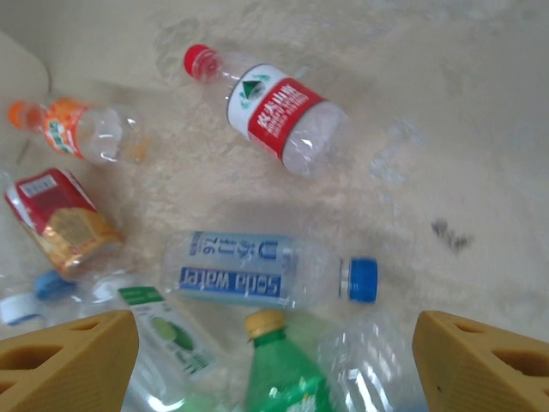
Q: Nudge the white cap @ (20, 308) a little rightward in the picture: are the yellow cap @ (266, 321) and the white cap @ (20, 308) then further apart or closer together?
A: closer together
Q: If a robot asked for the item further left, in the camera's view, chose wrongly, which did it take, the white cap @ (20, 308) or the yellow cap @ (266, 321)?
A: the yellow cap
